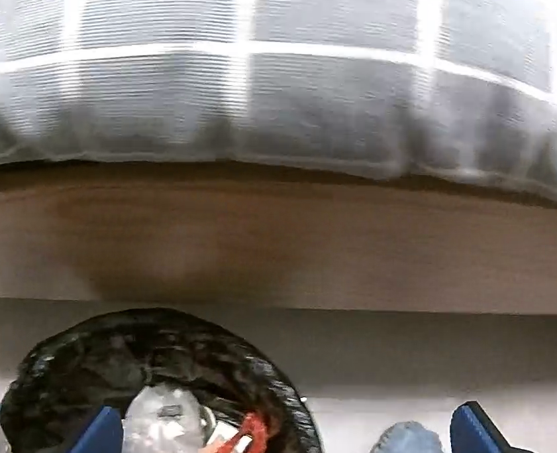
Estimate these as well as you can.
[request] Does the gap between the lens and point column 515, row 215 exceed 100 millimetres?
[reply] Yep.
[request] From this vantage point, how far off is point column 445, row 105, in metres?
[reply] 0.105 metres.
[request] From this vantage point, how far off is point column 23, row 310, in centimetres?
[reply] 55.0 centimetres.
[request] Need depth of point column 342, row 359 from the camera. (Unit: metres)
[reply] 0.518 metres.
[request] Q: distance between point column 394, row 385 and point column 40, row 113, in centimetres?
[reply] 52.0 centimetres.
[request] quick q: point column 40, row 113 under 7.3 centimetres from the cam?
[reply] Nope.
